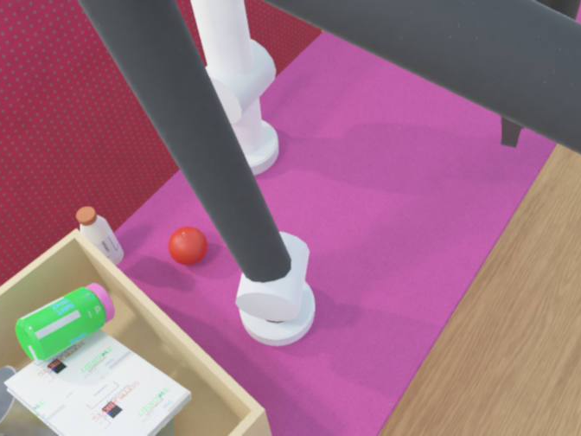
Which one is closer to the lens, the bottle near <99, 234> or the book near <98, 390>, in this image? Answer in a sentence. Of the two, the bottle near <99, 234> and the book near <98, 390>, the one nearest the camera is the book.
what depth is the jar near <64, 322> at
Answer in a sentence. The jar near <64, 322> is at a depth of 73.6 centimeters.
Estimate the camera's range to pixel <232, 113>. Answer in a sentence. From the viewpoint of this photo, pixel <232, 113> is 95.5 centimeters away.
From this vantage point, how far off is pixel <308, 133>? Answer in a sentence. Pixel <308, 133> is at a depth of 115.5 centimeters.
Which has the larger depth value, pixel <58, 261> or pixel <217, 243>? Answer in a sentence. Checking pixel <58, 261> against pixel <217, 243>, the farther from the camera turns out to be pixel <217, 243>.
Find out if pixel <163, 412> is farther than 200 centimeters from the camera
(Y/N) N
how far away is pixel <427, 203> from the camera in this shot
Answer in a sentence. Pixel <427, 203> lies at roughly 104.5 centimeters from the camera.
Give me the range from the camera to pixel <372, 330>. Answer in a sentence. The depth of pixel <372, 330> is 90.7 centimeters.
